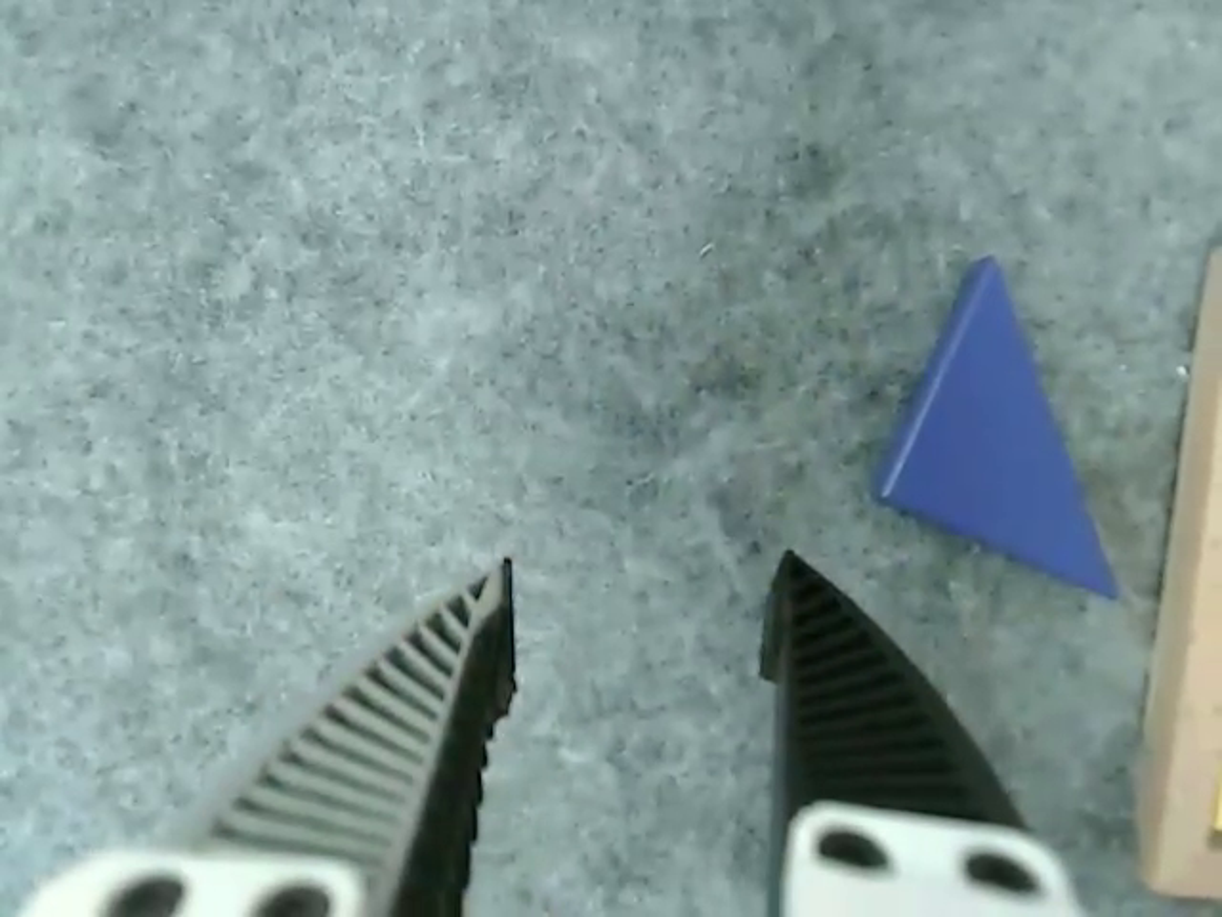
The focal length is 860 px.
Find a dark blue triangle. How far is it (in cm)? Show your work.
Pixel: (993, 430)
Edges: (877, 490), (1056, 424)
Size in pixels = √((1056 − 877)² + (490 − 424)²) = 191 px
Physical size ≈ 3.6 cm
Depth = focal length × physical size ÷ size in pixels = 860 × 3.6 ÷ 191 = 16.2 cm
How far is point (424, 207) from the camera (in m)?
0.165
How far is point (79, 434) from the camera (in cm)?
17.0
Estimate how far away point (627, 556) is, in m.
0.167
